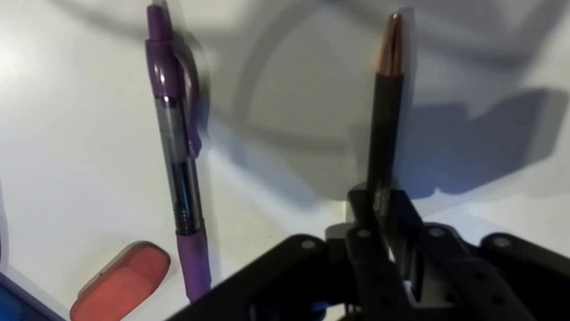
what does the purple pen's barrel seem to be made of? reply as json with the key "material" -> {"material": "plastic"}
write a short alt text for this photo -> a black robot gripper holds a dark pen with a coppery tip over a white surface, beside a purple pen and a reddish eraser-like object.
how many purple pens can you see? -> there is one purple pen.
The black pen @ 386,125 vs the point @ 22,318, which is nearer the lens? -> the black pen
